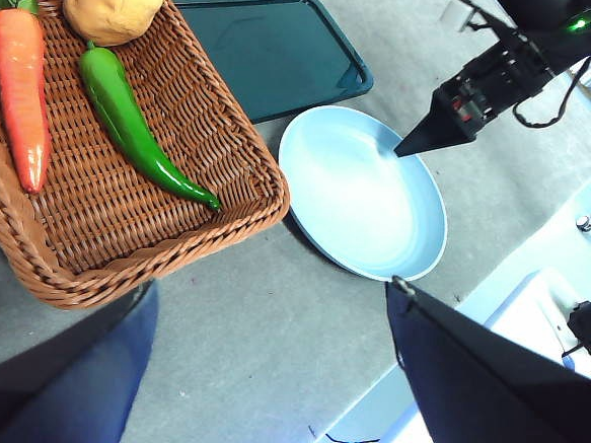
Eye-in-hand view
Tell me whether the carrot is left or right of the end effector. Answer: left
You're looking through the wrist camera. How would you move to aim straight at the pepper? Answer: 108mm to the left; 1mm up
My hand camera: how far up or down to the dark green tray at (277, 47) from my aim? Answer: 51mm up
How far are the fingers' ends from the wicker basket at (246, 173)? Answer: 239mm
